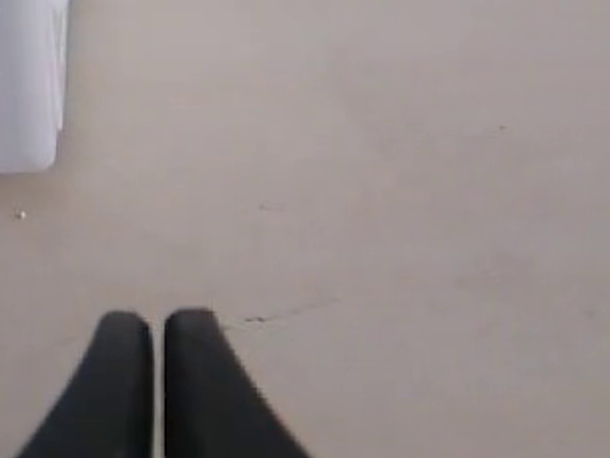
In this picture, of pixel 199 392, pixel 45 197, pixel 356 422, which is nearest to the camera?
pixel 199 392

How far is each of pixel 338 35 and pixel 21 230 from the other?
208mm

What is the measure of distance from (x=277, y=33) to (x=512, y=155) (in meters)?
0.139

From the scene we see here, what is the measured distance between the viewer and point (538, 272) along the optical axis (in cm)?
38.9

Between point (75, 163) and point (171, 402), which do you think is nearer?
point (171, 402)

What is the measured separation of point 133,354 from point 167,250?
278 mm

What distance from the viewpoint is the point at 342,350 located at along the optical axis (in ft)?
1.151

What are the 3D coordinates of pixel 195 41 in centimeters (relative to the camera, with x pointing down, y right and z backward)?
(-9.5, -5.5, -49.7)

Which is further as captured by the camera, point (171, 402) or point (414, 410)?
point (414, 410)

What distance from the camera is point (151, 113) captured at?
0.446 m

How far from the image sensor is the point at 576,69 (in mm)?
499

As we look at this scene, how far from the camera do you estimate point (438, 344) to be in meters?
0.357

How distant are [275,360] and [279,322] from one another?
0.017 meters

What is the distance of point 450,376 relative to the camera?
347 mm

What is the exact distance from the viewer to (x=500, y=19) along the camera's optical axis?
1.746 feet

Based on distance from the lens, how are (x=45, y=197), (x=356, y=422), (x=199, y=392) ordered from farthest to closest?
(x=45, y=197) > (x=356, y=422) > (x=199, y=392)

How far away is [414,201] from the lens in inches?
16.29

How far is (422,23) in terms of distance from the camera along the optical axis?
1.724 feet

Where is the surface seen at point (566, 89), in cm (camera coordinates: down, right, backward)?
(-6.7, 12.2, -48.4)

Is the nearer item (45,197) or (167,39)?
(45,197)

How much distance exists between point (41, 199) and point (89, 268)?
4.6 centimetres

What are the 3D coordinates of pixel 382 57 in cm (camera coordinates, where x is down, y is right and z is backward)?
(-8.6, 3.9, -49.7)

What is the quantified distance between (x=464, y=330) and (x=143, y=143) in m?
0.158
